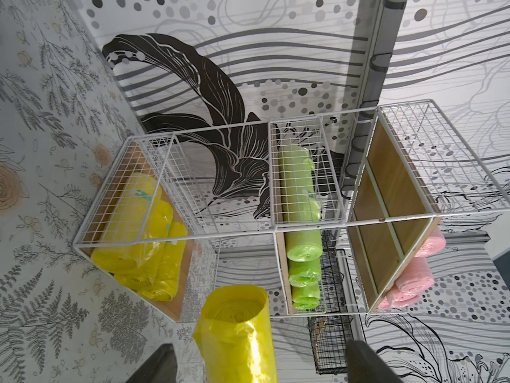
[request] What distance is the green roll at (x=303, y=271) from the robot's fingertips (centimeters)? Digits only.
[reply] 24.9
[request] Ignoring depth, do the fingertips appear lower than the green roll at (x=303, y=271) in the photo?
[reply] yes
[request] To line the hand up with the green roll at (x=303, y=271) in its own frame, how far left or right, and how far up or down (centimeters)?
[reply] right 6.2; down 12.8
